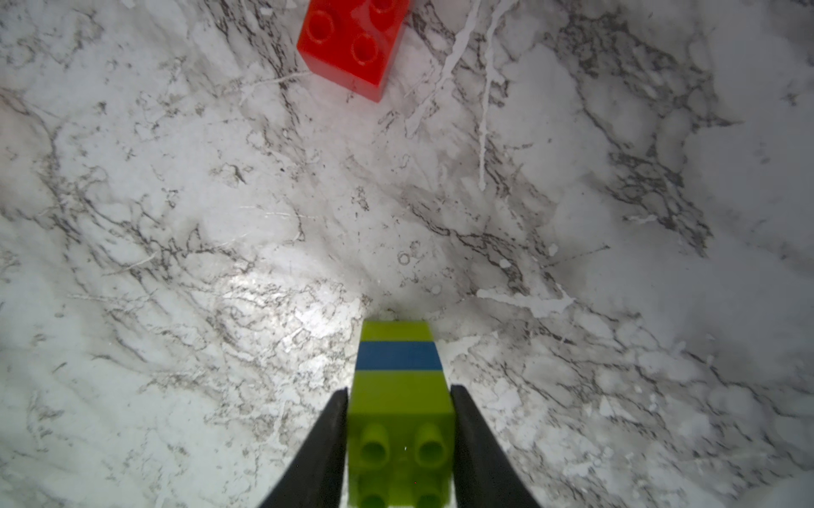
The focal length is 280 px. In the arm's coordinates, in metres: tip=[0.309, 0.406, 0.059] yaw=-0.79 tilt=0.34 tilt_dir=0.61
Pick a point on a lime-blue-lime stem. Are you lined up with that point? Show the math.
Lime-blue-lime stem: at (399, 356)
Where the gripper would land: (398, 408)
Offset right in the image ≈ 0.001 m
Offset up in the image ≈ 0.011 m
Image right, in the arm's axes = (cos(yaw), sin(yaw)) = (cos(-0.79), sin(-0.79)) = (0.704, -0.710)
Image up, in the arm's axes = (-sin(yaw), cos(yaw)) = (0.710, 0.704)
Move = offset right × image right + offset up × image up = 0.001 × (0.704, -0.710) + 0.011 × (0.710, 0.704) = (0.009, 0.007) m
Goal = tip + move = (0.309, 0.406) + (0.009, 0.007) = (0.318, 0.413) m
Distance to move = √(0.009² + 0.007²) = 0.011 m
Lined up (within 0.02 m)? 0.011 < 0.02, so yes
